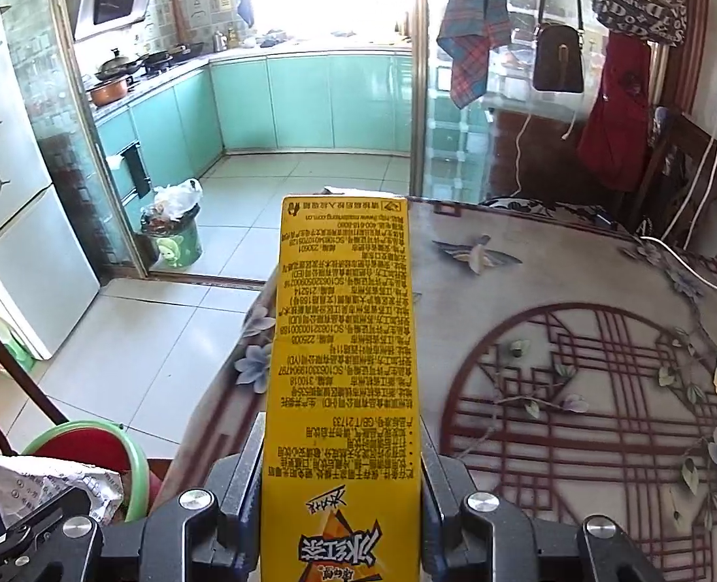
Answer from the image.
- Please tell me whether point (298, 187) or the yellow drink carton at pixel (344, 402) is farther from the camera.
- point (298, 187)
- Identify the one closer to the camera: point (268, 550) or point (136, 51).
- point (268, 550)
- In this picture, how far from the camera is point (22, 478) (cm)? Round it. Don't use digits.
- thirteen centimetres
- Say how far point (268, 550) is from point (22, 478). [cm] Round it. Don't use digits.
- sixteen centimetres
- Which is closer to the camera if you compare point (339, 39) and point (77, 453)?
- point (77, 453)
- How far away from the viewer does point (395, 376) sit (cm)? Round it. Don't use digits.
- ten centimetres
